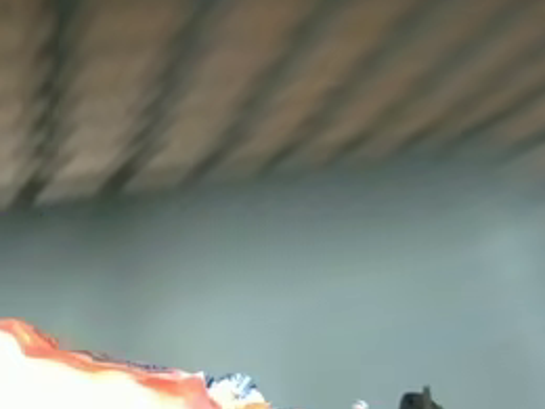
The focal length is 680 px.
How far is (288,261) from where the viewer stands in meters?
0.290

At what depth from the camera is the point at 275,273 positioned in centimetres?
28.7

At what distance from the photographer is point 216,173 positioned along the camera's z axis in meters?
0.290

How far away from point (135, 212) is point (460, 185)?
155 millimetres

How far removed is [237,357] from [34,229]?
9.5 cm

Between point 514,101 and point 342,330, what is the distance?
139mm

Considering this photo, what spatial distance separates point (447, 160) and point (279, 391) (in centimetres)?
13.7

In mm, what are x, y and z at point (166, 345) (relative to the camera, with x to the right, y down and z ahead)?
(-42, 55, 265)

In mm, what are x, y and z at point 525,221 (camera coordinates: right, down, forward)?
(119, 8, 340)

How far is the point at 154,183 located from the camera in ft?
0.919

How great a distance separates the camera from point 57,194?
0.872 ft

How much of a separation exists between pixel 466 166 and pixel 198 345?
157 millimetres

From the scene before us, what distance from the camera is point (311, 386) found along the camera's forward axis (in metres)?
0.280

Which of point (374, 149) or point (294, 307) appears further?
point (374, 149)

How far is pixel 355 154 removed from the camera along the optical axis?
1.031 ft

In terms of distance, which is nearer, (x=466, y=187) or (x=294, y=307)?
(x=294, y=307)

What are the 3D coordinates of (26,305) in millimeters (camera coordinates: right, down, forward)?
(-94, 39, 252)

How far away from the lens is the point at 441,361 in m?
0.304

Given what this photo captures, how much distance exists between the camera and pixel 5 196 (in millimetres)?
258
